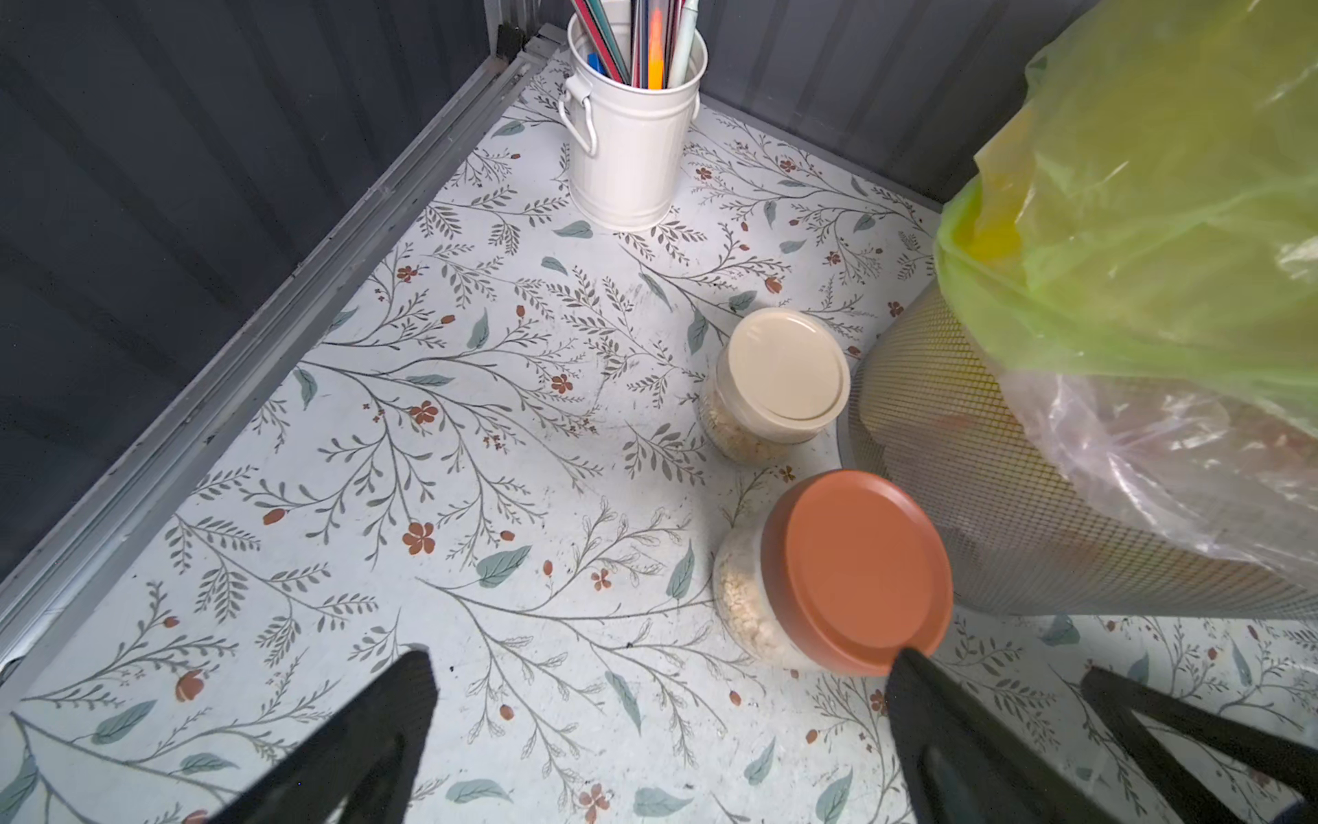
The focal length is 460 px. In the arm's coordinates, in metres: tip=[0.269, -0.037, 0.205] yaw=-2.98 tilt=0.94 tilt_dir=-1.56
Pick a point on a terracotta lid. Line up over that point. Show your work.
Terracotta lid: at (850, 570)
Going straight down, the gripper lands at: (593, 662)
Offset right in the picture ≈ 0.100 m
Offset up in the picture ≈ 0.032 m
Picture right, in the arm's axes = (cos(yaw), sin(yaw)) = (cos(-2.98), sin(-2.98)) = (-0.987, -0.161)
Picture up, in the arm's axes = (-sin(yaw), cos(yaw)) = (0.161, -0.987)
Move = offset right · picture right + offset up · picture up = 0.100 · (-0.987, -0.161) + 0.032 · (0.161, -0.987) = (-0.094, -0.048) m
Target = tip + move = (0.269, -0.037) + (-0.094, -0.048) = (0.175, -0.085) m
Distance to move = √((-0.094)² + (-0.048)²) = 0.106 m
Lined up to begin with (within 0.02 m)? 0.106 ≥ 0.02, so no
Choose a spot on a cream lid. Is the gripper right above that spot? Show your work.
Cream lid: at (780, 371)
Going straight down, the gripper lands at: (593, 662)
Offset right in the picture ≈ 0.097 m
Offset up in the picture ≈ 0.144 m
Picture right, in the arm's axes = (cos(yaw), sin(yaw)) = (cos(-2.98), sin(-2.98)) = (-0.987, -0.161)
Picture up, in the arm's axes = (-sin(yaw), cos(yaw)) = (0.161, -0.987)
Move = offset right · picture right + offset up · picture up = 0.097 · (-0.987, -0.161) + 0.144 · (0.161, -0.987) = (-0.073, -0.158) m
Target = tip + move = (0.269, -0.037) + (-0.073, -0.158) = (0.196, -0.195) m
Distance to move = √((-0.073)² + (-0.158)²) = 0.174 m
Lined up (within 0.02 m)? 0.174 ≥ 0.02, so no
